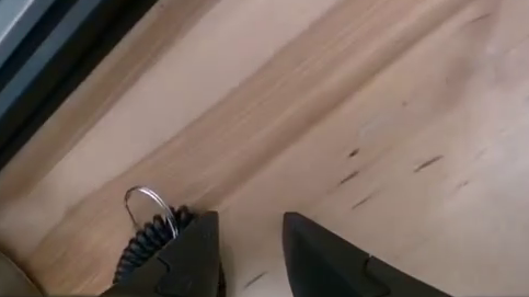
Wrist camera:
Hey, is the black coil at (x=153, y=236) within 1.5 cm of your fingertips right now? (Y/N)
N
